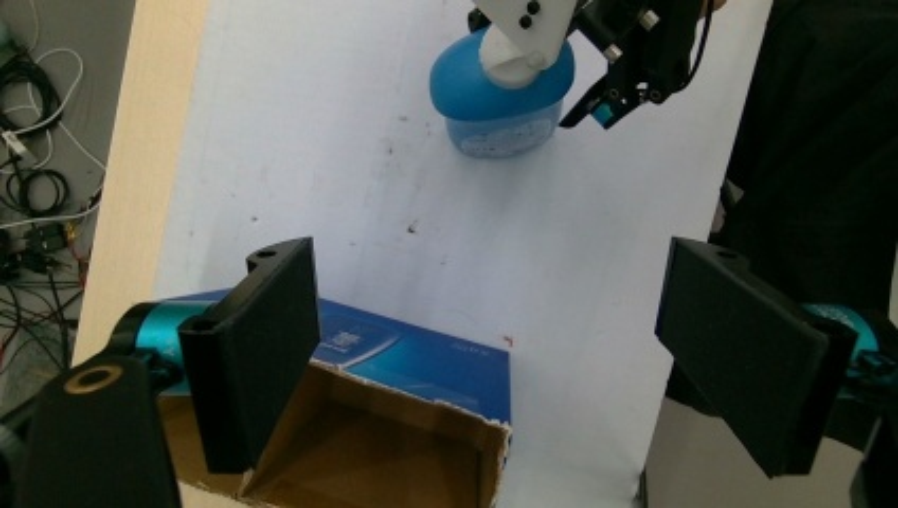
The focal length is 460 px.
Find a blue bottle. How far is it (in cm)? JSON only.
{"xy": [500, 119], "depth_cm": 26.6}
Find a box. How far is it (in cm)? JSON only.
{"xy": [390, 437], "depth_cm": 40.5}
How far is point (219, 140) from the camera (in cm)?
44.7
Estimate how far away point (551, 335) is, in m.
0.42
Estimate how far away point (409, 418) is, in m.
0.43
